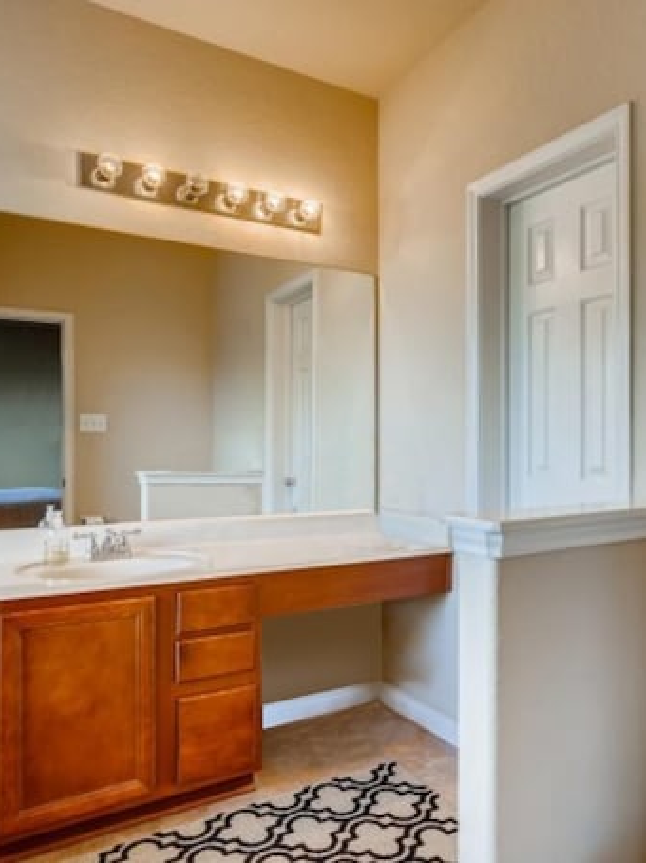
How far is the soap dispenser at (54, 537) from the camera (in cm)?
227.5
